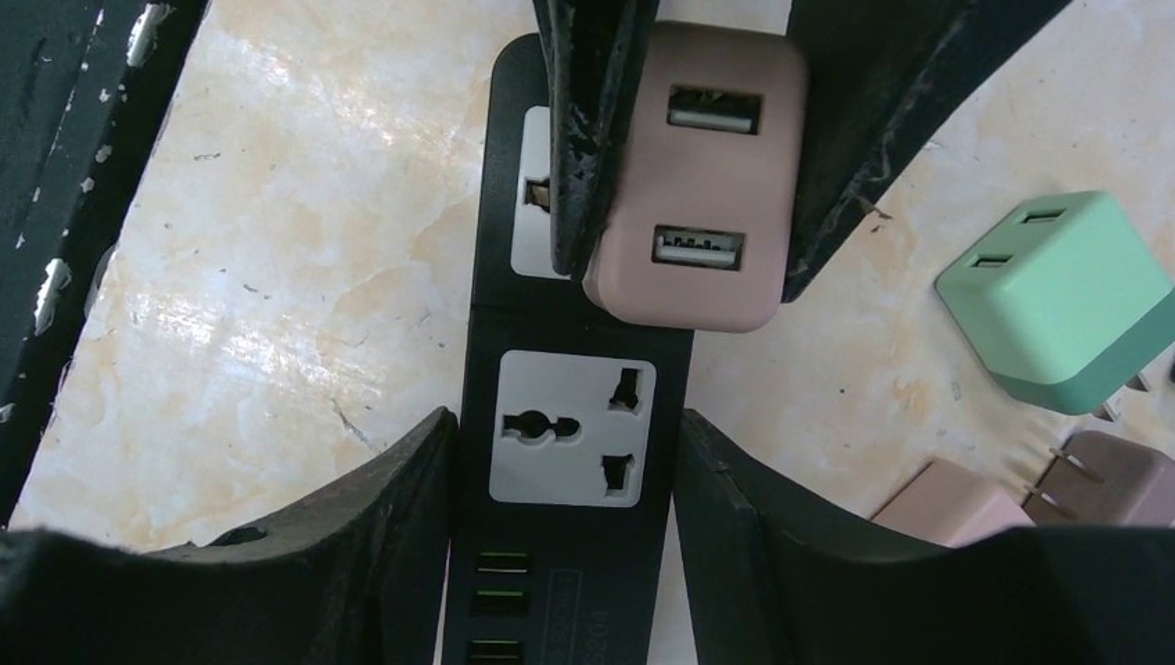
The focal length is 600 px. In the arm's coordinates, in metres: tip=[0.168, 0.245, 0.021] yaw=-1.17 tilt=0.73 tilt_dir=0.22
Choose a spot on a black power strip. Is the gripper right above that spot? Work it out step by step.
Black power strip: pixel (552, 564)
Spot straight below the gripper: (572, 419)
Offset right in the image: about -0.007 m
Offset up in the image: about -0.027 m
Image right, in the arm's axes = (cos(yaw), sin(yaw)) = (cos(-1.17), sin(-1.17)) = (0.390, -0.921)
Image up, in the arm's axes = (-sin(yaw), cos(yaw)) = (0.921, 0.390)
Move = offset right * image right + offset up * image up = -0.007 * (0.390, -0.921) + (-0.027) * (0.921, 0.390) = (-0.028, -0.004) m
New position = tip + move = (0.168, 0.245) + (-0.028, -0.004) = (0.140, 0.241) m
Length of the move = sqrt((-0.028)^2 + (-0.004)^2) = 0.028 m
Lined up (within 0.02 m)? 0.028 >= 0.02, so no
